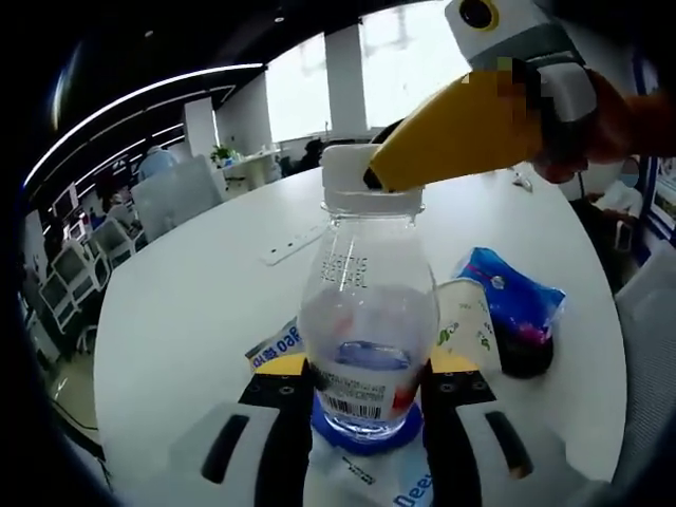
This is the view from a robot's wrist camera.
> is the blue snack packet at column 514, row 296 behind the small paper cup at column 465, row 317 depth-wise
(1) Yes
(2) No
1
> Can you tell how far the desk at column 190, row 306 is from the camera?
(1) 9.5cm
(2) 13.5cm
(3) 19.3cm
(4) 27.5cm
4
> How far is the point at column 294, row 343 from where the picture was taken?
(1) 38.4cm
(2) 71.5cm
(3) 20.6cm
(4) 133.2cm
3
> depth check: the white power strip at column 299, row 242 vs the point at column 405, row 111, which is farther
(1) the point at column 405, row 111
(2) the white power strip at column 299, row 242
1
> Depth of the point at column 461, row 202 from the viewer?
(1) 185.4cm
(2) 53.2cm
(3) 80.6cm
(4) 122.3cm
2
